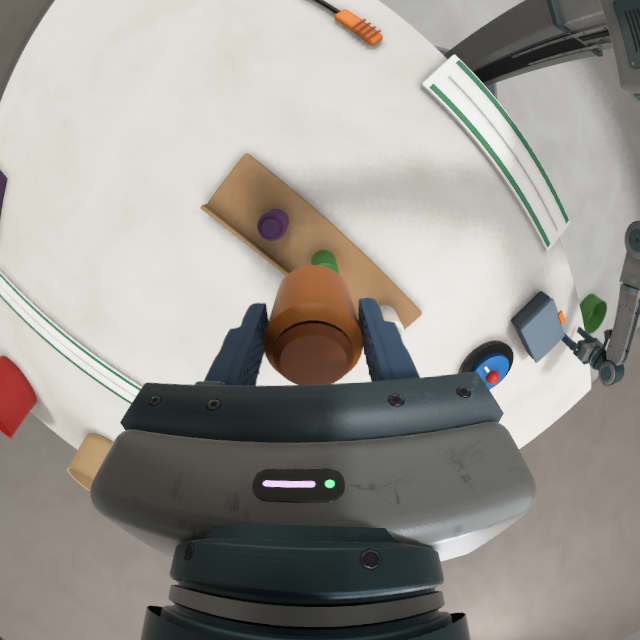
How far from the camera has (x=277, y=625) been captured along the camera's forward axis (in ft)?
0.066

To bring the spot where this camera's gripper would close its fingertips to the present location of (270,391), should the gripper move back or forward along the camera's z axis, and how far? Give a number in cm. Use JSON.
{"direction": "back", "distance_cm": 8.9}

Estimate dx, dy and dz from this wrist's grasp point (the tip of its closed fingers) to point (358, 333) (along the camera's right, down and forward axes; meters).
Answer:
(0.024, 0.010, -0.023)

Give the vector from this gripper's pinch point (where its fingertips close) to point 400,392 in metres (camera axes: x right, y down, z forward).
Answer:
(0.027, 0.023, -0.092)

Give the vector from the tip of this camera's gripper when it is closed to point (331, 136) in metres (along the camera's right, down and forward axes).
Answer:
(0.025, -0.328, 0.253)

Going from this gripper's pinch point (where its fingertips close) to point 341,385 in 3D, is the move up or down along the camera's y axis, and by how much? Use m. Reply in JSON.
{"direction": "down", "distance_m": 0.022}

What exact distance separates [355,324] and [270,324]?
0.044 metres

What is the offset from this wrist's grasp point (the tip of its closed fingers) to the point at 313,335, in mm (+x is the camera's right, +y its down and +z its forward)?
(1, 10, -37)

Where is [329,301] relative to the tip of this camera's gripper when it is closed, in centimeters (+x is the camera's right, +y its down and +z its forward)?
(0.9, -0.6, -2.6)

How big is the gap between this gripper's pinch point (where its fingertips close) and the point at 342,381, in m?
0.568

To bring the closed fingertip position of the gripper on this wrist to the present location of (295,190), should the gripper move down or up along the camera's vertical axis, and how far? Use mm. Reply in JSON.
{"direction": "up", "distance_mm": 238}

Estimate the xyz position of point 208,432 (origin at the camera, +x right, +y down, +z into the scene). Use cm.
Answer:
(-2.8, 2.9, 6.2)

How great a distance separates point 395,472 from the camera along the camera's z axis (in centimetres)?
5.0

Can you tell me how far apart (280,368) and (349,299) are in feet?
0.191

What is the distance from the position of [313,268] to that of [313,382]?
0.076 m

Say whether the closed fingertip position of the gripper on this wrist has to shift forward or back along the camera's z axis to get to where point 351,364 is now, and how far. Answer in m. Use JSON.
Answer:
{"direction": "back", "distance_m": 0.023}

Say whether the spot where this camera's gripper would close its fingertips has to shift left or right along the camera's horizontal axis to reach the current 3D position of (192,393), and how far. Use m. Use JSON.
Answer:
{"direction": "left", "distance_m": 0.034}

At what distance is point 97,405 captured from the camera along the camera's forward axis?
0.780 m

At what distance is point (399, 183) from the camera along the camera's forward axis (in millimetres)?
461

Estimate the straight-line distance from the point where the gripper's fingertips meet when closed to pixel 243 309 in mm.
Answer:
458
